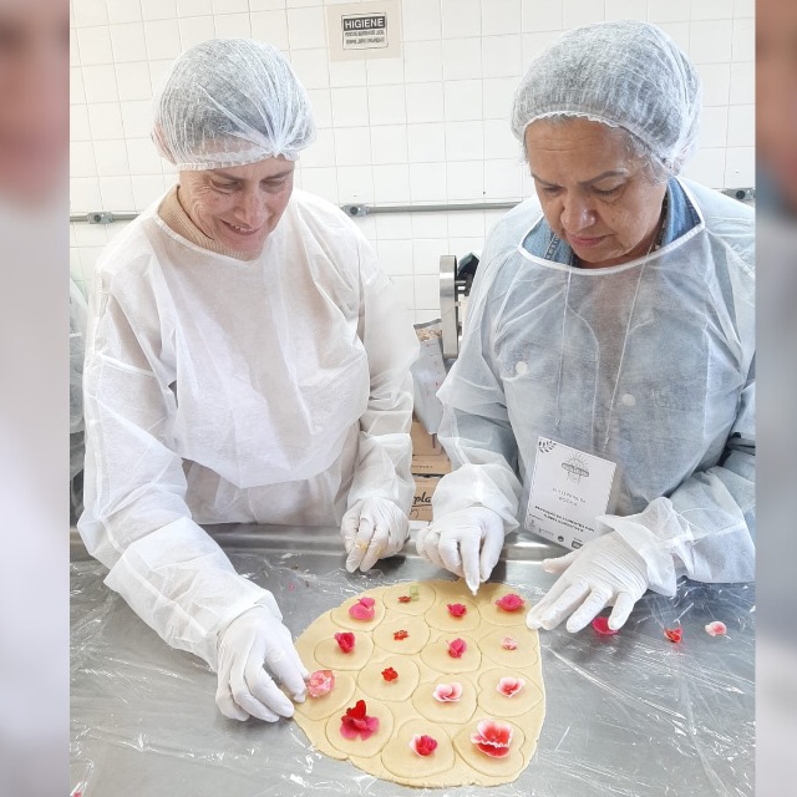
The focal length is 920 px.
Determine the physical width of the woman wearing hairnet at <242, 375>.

439 mm

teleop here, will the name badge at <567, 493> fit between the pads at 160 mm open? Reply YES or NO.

YES

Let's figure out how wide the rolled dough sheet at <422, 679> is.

264 mm

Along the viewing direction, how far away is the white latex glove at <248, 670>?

961 mm

